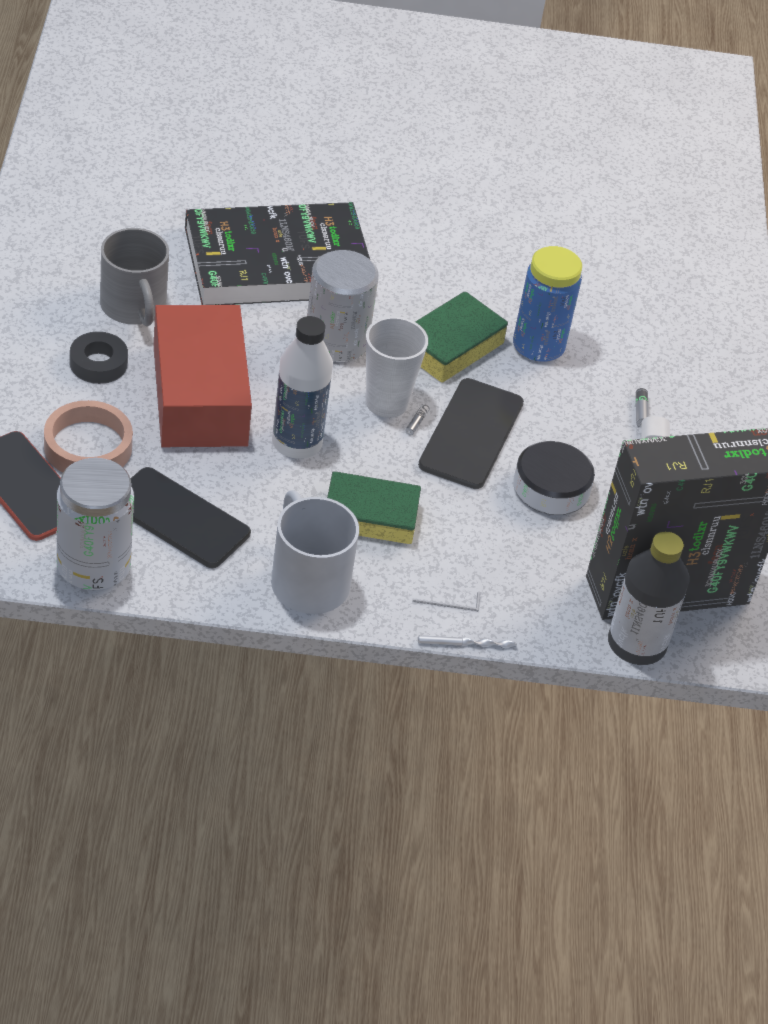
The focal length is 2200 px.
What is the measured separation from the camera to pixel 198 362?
2375 millimetres

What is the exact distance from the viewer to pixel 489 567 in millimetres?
2307

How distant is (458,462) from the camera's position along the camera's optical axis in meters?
2.40

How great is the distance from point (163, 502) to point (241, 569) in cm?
11.6

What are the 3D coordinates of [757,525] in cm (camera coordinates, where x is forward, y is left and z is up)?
(221.4, -37.6, -1.4)

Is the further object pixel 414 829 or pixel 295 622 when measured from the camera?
pixel 414 829

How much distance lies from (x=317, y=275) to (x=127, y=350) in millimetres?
227

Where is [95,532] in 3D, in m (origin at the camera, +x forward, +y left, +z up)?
(2.154, 0.283, -0.020)

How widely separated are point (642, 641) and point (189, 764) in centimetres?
101.9

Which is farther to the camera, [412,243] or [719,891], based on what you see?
[719,891]

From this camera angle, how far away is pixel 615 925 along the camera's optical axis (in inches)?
116.27

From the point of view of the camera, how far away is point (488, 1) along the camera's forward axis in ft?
10.47

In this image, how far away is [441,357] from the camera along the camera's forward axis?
97.14 inches

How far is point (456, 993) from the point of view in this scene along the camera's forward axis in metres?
2.85

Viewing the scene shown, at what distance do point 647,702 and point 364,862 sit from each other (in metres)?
0.52

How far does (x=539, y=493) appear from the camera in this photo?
92.35 inches

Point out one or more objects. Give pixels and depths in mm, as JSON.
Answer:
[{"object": "phone", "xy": [185, 519], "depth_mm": 2293}, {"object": "can", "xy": [344, 301], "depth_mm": 2420}]

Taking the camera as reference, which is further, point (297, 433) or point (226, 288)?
point (226, 288)
